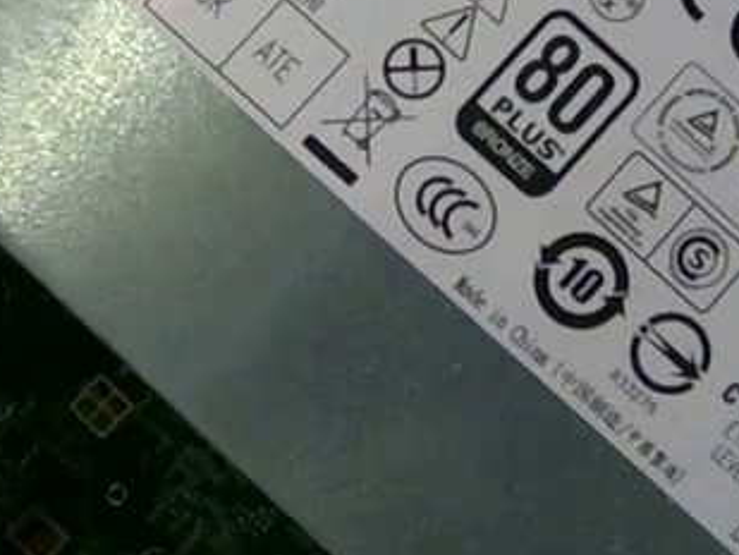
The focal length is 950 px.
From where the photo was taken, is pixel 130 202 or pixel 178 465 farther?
pixel 178 465

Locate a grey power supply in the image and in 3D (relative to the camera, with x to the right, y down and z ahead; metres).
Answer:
(448, 116), at (0.006, -0.012, 0.067)

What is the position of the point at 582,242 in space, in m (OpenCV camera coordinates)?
(0.015, -0.003, 0.067)

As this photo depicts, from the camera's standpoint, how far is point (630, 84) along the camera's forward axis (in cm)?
6.7

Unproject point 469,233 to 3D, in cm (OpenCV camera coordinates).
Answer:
(0.7, -0.3, 6.7)

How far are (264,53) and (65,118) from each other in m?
0.01

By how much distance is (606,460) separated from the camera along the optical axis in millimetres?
67

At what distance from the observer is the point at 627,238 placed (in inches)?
2.63

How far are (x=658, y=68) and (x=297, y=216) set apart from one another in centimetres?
2.8

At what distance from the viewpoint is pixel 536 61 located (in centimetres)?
6.7

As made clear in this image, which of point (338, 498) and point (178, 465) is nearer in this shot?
point (338, 498)

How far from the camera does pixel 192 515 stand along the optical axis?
20.8 cm

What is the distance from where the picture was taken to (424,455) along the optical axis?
67mm

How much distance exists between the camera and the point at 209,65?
68 mm

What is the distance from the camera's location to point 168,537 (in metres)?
0.21

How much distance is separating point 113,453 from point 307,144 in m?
0.16

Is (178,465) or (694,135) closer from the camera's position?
(694,135)

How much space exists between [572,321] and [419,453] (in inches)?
0.56
